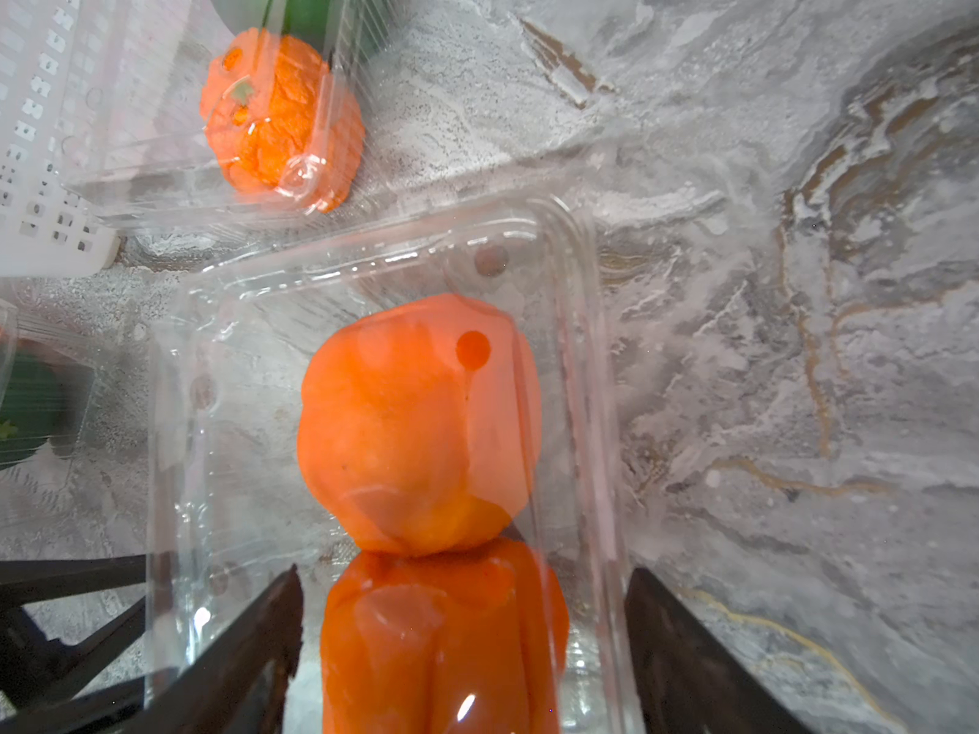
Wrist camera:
> Should a rope on the green fruit at (35, 401) be pulled leftwards to centre it in the frame?
no
> First claim: the green fruit at (35, 401) is nearer the camera than the orange at (418, 426). Second claim: the orange at (418, 426) is nearer the camera than the green fruit at (35, 401). Which is false, the second claim or the first claim?
the first claim
> Knock the orange at (418, 426) into the green fruit at (35, 401): which way does the green fruit at (35, 401) go on camera, left or right?
left
> If they were matching objects, which would take up fewer pixels in this wrist-camera shot, the orange at (418, 426) or the green fruit at (35, 401)?
the green fruit
